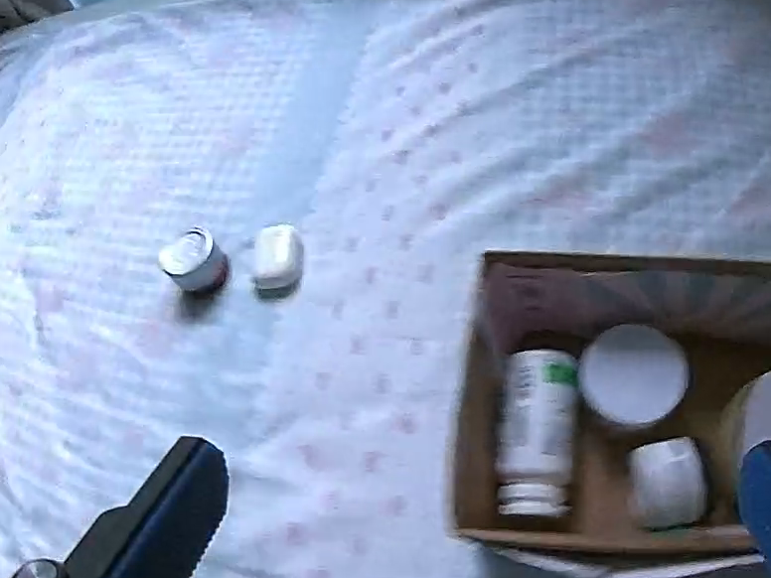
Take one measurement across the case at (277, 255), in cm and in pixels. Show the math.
Physical size ≈ 5.7 cm
Endpoints: (277, 224), (277, 297)
Apparent size = 297 - 224 = 73 px
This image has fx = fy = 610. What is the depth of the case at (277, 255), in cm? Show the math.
Distance from the camera = focal length · physical size / apparent size = 610 · 5.7 / 73 = 47.6 cm
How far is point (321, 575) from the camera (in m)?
0.34
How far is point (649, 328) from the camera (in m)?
0.35
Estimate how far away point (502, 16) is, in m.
0.57
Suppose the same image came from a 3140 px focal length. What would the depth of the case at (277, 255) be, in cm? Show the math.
Distance from the camera = focal length · physical size / apparent size = 3140 · 5.7 / 73 = 245.2 cm
